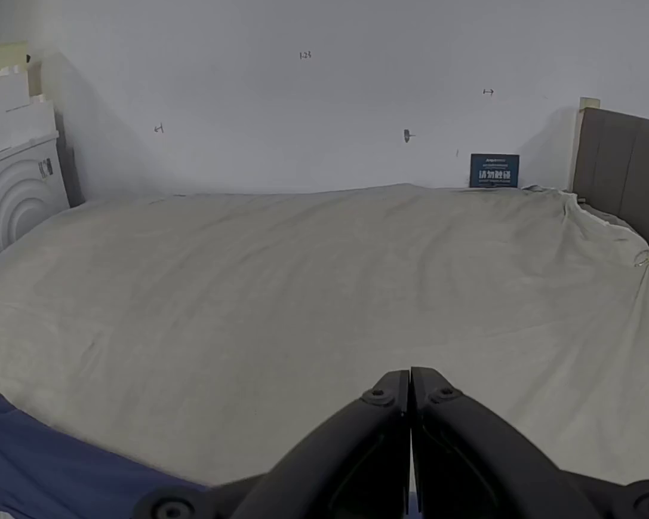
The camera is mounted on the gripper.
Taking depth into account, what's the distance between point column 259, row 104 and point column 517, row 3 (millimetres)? 942
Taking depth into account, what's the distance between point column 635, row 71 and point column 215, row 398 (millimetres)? 1508
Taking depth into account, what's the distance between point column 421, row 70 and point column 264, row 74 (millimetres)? 534
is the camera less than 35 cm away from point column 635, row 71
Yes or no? no
